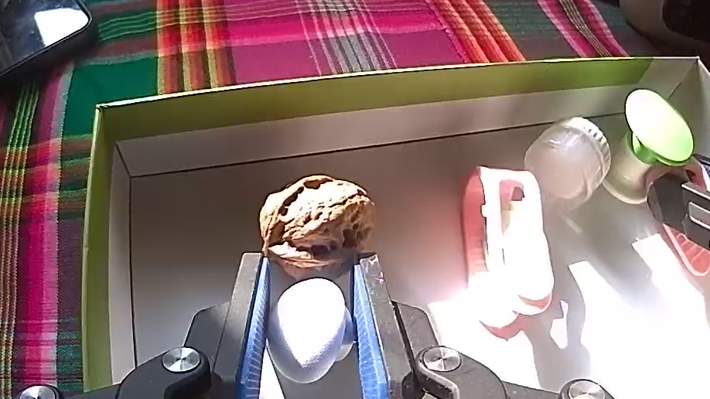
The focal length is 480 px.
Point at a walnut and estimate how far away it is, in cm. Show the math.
Pixel: (316, 216)
Endpoints: (261, 241), (373, 204)
Apparent size = √((373 − 261)² + (241 − 204)²) = 118 px
Physical size ≈ 3.1 cm
Distance from the camera = focal length × physical size / apparent size = 480 × 3.1 / 118 = 12.6 cm
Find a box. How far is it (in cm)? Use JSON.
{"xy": [99, 208], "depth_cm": 11.0}
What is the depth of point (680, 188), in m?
0.133
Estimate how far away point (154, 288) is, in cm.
12.6
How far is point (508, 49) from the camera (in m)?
0.203
